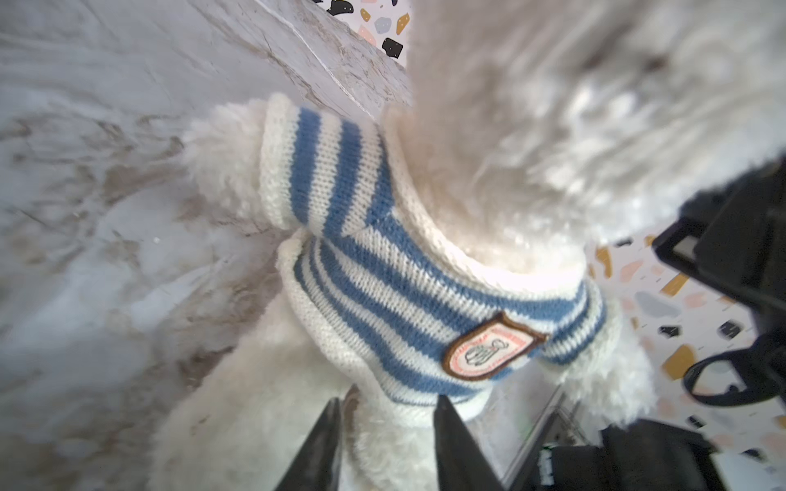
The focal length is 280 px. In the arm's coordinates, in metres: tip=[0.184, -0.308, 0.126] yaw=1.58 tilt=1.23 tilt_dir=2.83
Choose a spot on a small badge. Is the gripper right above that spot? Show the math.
Small badge: pixel (484, 350)
Where the gripper would land: (256, 445)
Offset right in the picture ~ 0.025 m
Offset up in the picture ~ 0.020 m
Picture right, in the arm's axes = (cos(yaw), sin(yaw)) = (cos(1.58), sin(1.58)) = (-0.009, 1.000)
Picture up, in the arm's axes = (-sin(yaw), cos(yaw)) = (-1.000, -0.009)
Move = offset right * picture right + offset up * picture up = 0.025 * (-0.009, 1.000) + 0.020 * (-1.000, -0.009) = (-0.020, 0.025) m
New position = tip + move = (0.184, -0.308) + (-0.020, 0.025) = (0.164, -0.283) m
Distance to move = sqrt((-0.020)**2 + 0.025**2) = 0.032 m
Lined up (within 0.02 m)? 0.032 >= 0.02, so no
